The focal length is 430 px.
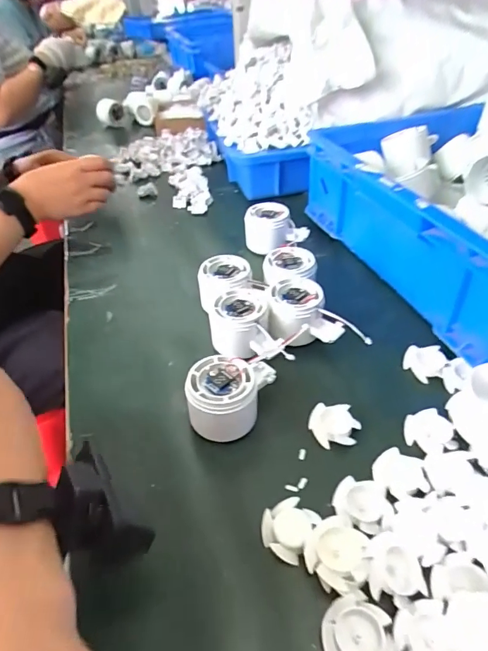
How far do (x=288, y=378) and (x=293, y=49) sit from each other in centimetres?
57.9

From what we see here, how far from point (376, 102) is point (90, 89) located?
1.156 metres

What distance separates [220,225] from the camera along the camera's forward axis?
63.4 cm

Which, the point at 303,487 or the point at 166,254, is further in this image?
the point at 166,254

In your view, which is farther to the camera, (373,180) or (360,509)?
(373,180)

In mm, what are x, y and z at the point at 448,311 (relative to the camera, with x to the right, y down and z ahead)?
(202, -14, 427)

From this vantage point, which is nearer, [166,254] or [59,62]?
[166,254]

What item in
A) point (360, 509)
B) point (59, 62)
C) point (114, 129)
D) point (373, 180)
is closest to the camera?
point (360, 509)

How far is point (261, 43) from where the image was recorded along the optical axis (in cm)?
77.5

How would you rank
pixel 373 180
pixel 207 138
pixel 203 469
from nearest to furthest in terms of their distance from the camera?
1. pixel 203 469
2. pixel 373 180
3. pixel 207 138

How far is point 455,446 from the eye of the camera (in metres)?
0.348

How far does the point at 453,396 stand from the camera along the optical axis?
0.390 metres

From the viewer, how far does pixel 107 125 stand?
103.2 centimetres

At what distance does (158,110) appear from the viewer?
0.953m

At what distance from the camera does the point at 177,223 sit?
673 millimetres

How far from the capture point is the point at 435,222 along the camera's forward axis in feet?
1.314

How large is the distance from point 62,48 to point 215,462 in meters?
1.202

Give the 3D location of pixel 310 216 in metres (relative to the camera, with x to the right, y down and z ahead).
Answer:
(0.100, -0.162, 0.645)

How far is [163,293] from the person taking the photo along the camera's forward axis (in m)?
0.542

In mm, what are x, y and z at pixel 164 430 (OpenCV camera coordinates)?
(-70, 92, 379)

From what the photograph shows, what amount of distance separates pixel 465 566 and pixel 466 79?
0.657 meters

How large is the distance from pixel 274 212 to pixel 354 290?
0.506 feet

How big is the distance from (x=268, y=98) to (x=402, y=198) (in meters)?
0.368
